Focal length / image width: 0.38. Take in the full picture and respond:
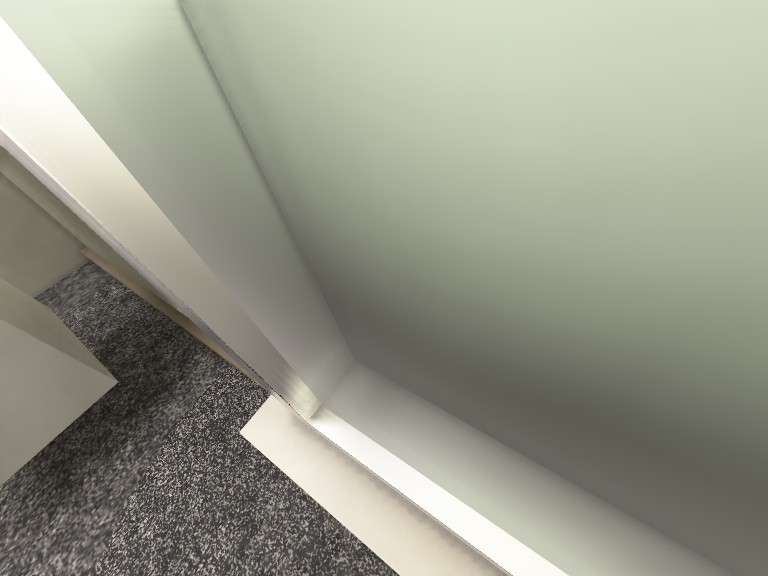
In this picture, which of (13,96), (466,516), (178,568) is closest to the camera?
(13,96)

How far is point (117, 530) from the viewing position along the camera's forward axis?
1.130 meters

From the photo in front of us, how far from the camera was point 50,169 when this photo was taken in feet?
0.474

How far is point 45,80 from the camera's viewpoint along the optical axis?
135 mm

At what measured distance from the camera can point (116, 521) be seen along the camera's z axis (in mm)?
1149

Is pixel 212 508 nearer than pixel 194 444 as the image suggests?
Yes

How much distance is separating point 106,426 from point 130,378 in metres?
0.223

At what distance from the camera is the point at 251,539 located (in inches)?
41.33

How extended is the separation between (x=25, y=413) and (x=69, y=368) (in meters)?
0.161

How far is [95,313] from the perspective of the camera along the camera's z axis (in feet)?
6.206

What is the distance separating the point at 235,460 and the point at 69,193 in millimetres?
1344

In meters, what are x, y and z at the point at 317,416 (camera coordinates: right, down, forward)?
(-0.085, 0.164, 0.408)

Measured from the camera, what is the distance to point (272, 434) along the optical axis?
1.452 ft

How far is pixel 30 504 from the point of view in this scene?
1.236 m

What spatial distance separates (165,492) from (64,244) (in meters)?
1.914

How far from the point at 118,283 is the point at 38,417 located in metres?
1.248

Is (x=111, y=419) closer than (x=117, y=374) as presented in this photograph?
Yes

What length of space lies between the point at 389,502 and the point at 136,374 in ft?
5.585

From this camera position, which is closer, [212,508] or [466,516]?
[466,516]

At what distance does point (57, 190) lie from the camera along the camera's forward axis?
16.3 cm

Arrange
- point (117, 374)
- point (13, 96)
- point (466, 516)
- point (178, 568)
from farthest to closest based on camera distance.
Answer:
point (117, 374) → point (178, 568) → point (466, 516) → point (13, 96)

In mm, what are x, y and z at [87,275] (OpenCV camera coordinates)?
(-1993, -84, 2152)

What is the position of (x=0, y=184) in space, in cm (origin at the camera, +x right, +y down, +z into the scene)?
(-216.6, -58.5, 180.8)
